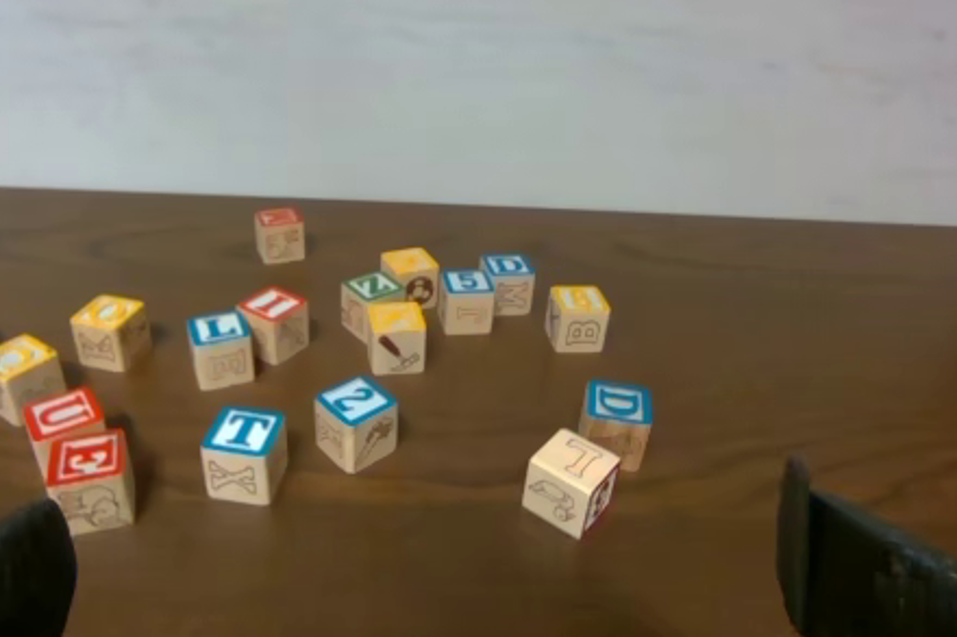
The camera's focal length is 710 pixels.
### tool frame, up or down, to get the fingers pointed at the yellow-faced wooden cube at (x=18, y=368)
down

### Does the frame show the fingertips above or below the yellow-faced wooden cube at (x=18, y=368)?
below

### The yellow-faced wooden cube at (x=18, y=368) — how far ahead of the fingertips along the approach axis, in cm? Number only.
22.8

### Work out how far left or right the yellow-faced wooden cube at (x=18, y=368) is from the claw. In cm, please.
left: 19.9

